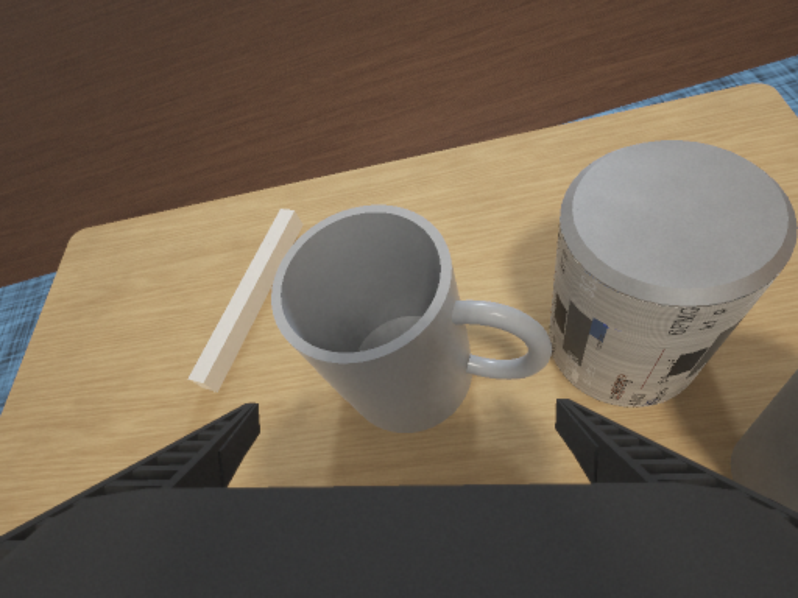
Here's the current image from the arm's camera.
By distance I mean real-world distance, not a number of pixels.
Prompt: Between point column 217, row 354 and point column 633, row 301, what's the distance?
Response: 235 millimeters

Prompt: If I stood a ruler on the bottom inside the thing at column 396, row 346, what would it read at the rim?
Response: 95 millimeters

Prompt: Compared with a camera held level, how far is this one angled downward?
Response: 57 deg

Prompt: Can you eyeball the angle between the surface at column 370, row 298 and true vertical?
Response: 1 deg

